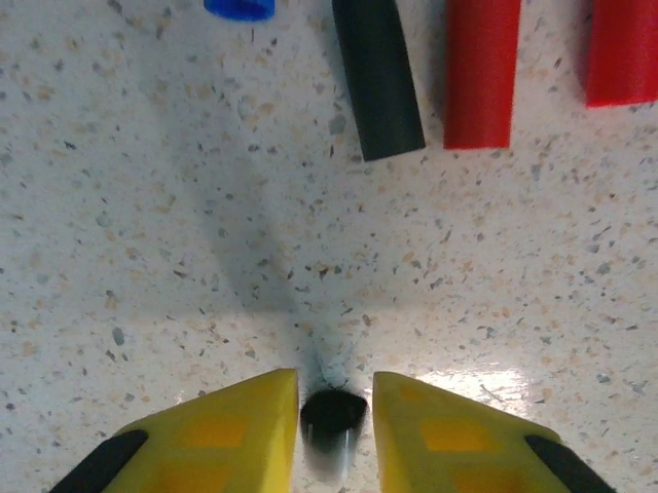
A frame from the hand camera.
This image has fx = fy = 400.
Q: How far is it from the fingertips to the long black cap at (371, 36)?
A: 3.2 inches
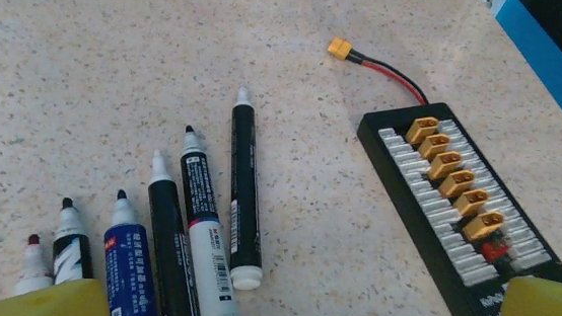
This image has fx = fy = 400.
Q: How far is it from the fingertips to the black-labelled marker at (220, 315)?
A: 3.6 inches
